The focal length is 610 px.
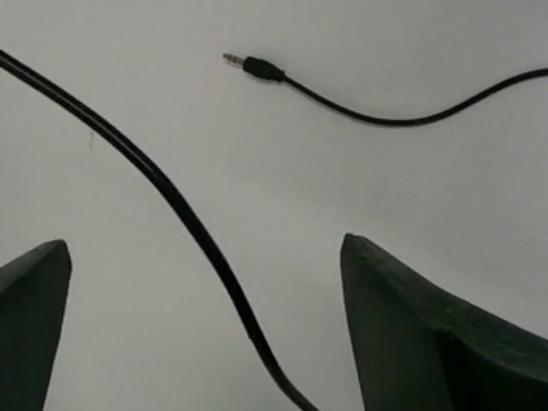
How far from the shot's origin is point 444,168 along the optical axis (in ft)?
0.792

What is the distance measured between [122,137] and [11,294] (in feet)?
0.721

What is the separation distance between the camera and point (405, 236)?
24.8cm

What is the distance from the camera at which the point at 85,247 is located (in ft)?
1.097

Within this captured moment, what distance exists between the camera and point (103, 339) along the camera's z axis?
1.066 ft

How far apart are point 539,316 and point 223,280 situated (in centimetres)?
13.1

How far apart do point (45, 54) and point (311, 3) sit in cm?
17.9

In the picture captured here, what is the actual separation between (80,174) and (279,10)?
0.481 feet

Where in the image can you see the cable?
[85,114]

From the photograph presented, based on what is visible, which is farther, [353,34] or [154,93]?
[154,93]

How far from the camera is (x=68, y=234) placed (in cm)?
34.2

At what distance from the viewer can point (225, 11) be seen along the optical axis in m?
0.294

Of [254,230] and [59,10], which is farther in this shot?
[59,10]

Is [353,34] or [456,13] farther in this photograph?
[353,34]

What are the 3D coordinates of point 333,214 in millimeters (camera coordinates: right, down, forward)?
(25, 4, 263)

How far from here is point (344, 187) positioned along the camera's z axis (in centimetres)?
26.1

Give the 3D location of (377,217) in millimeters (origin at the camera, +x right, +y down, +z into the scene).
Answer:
(42, 5, 254)

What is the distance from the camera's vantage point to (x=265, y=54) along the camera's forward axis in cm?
28.3
